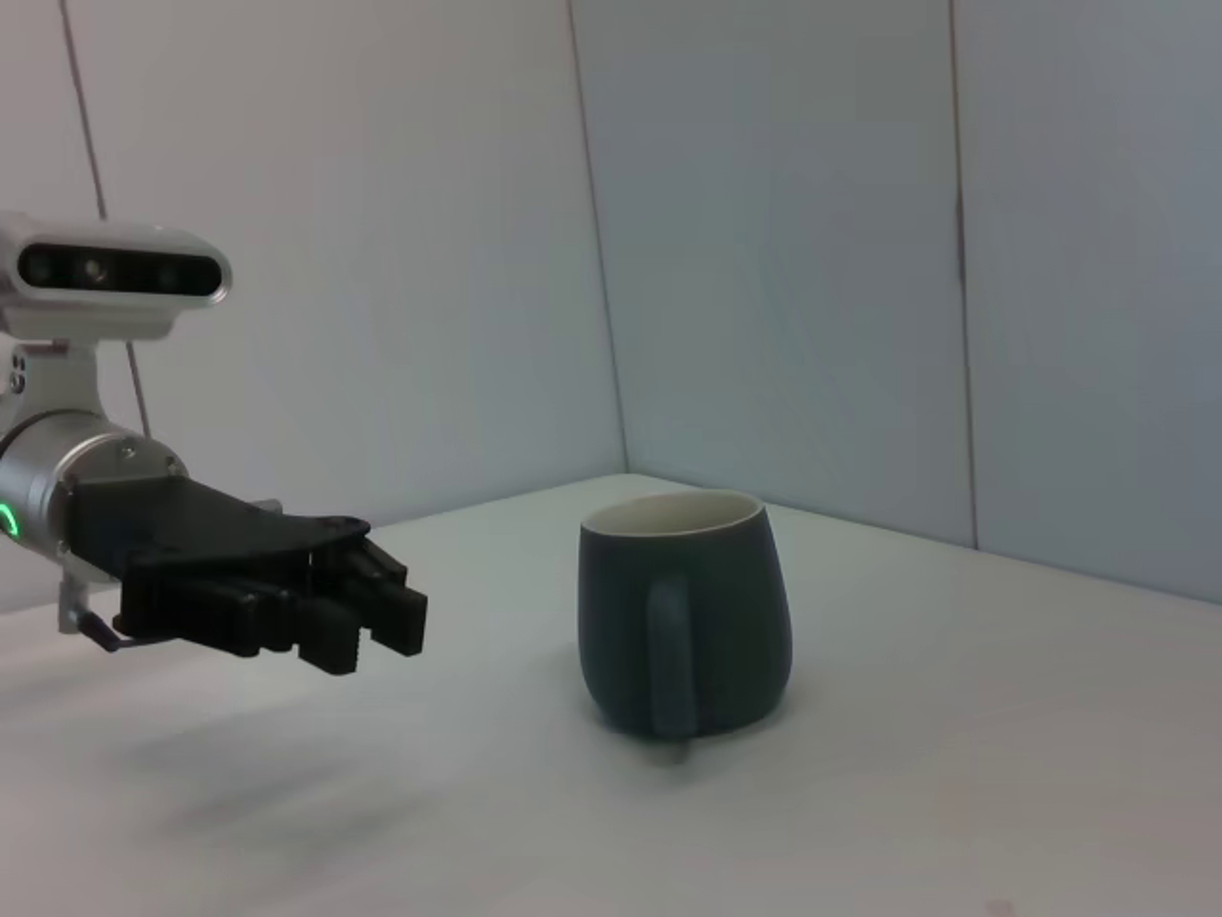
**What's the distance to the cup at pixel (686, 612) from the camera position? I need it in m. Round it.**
From the lens, the cup at pixel (686, 612) is about 0.46 metres away.

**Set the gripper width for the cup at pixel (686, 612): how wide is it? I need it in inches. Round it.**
For the cup at pixel (686, 612), the width is 4 inches.

